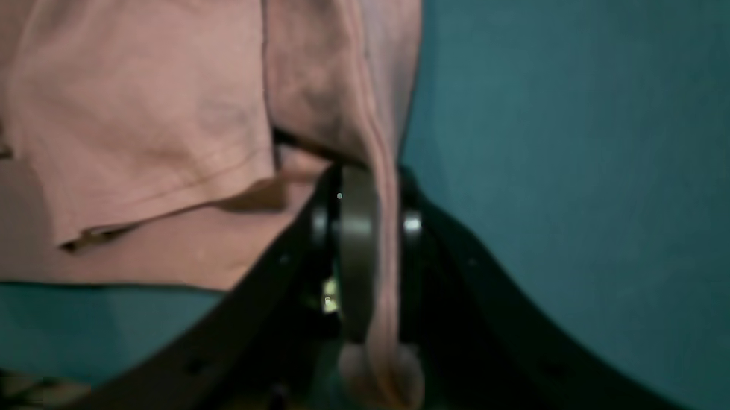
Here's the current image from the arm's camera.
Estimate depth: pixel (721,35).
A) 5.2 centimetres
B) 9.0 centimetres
B
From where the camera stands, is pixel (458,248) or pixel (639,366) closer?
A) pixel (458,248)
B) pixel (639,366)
A
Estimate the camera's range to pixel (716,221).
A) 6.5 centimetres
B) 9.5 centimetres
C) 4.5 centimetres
B
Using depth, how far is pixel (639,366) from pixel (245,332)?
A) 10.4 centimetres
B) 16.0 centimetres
A
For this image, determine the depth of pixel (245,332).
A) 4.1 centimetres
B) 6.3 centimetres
B
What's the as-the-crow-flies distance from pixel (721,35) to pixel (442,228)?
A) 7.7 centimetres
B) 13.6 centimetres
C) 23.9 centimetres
A
